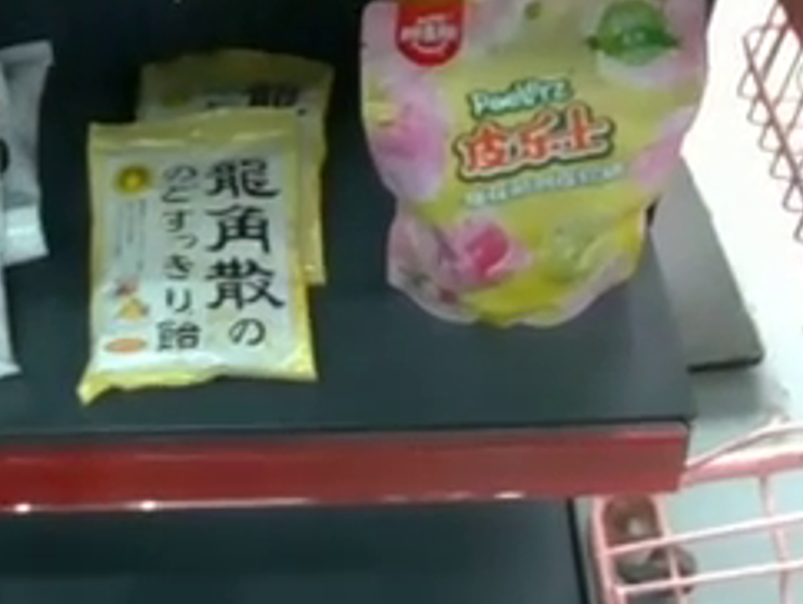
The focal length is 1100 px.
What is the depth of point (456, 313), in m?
0.627
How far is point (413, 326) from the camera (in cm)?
63.0
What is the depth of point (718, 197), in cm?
125.7
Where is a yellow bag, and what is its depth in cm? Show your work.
Pixel: (200, 293)
Edges: (95, 259), (297, 246)
Size in the image = √((297 − 95)² + (259 − 246)²) = 202 px
Actual size ≈ 11.7 cm
Distance = focal length × actual size ÷ size in the image = 1100 × 11.7 ÷ 202 = 63.7 cm
